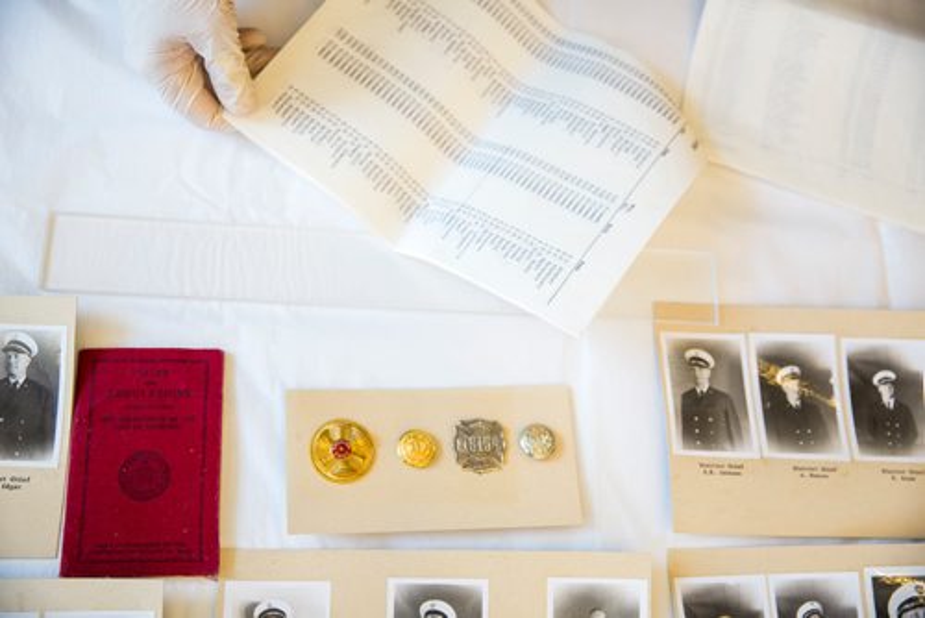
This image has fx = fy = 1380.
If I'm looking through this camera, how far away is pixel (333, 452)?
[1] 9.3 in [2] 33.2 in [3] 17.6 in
2
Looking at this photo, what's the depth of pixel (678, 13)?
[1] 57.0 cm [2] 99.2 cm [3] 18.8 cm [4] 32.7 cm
2
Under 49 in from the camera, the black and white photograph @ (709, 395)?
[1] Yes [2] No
1
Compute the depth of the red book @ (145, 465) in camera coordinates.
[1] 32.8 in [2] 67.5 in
1
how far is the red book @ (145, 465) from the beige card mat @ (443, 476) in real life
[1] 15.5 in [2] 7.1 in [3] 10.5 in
2
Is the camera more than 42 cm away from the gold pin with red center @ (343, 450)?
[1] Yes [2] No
1
